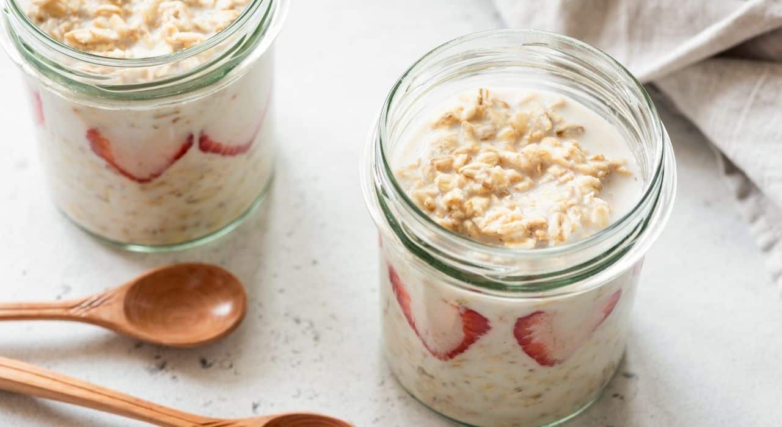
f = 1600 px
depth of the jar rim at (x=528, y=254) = 46.6 centimeters
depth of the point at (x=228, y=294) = 57.3 centimeters
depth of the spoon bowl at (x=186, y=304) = 57.1 centimeters
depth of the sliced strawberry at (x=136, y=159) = 55.0 centimeters
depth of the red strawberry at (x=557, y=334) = 49.8 centimeters
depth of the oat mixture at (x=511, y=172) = 50.1 centimeters
